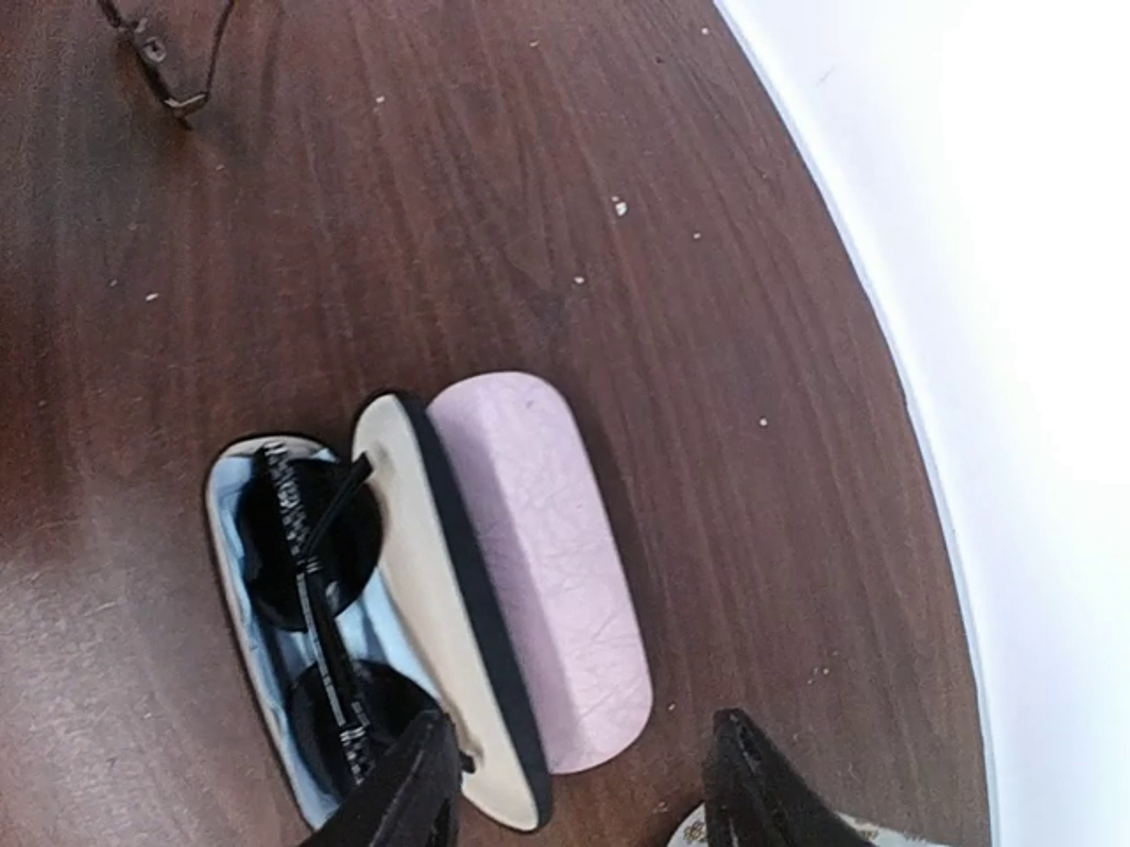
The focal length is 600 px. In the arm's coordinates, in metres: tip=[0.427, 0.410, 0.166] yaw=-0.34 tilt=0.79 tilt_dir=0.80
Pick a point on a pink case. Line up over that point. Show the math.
Pink case: pixel (507, 427)
Where the gripper would land: (473, 678)
Error right in the image ≈ 0.016 m
Error up in the image ≈ 0.085 m
Image right, in the arm's axes = (cos(yaw), sin(yaw)) = (cos(-0.34), sin(-0.34)) = (0.943, -0.333)
Image up, in the arm's axes = (-sin(yaw), cos(yaw)) = (0.333, 0.943)
Move = error right · image right + error up · image up = 0.016 · (0.943, -0.333) + 0.085 · (0.333, 0.943) = (0.043, 0.075) m
Goal = tip + move = (0.427, 0.410) + (0.043, 0.075) = (0.470, 0.485) m
Length of the move = √(0.043² + 0.075²) = 0.086 m
Lined up to begin with (within 0.02 m)? 0.086 ≥ 0.02, so no
